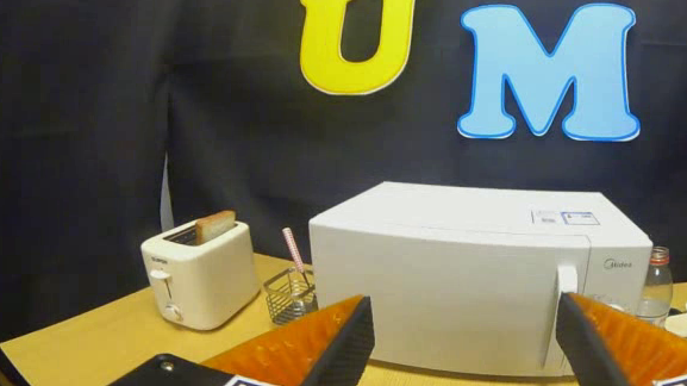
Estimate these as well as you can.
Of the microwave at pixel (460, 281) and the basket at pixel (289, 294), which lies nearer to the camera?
the microwave
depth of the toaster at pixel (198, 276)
around 58.5 cm
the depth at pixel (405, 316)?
around 45.2 cm
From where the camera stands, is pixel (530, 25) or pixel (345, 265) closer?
pixel (345, 265)
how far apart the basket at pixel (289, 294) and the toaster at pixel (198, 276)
around 15.5 cm
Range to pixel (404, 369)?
around 48.1 cm
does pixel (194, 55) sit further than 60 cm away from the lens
yes
